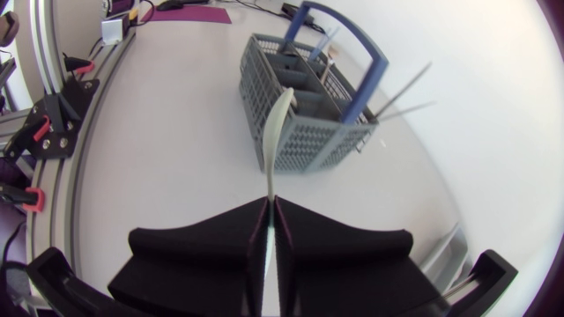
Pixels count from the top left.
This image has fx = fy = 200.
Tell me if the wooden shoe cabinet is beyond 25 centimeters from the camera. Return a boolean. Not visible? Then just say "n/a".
n/a
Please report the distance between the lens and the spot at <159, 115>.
Roughly 28.7 centimeters
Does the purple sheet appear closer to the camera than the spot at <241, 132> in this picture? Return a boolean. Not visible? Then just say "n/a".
False
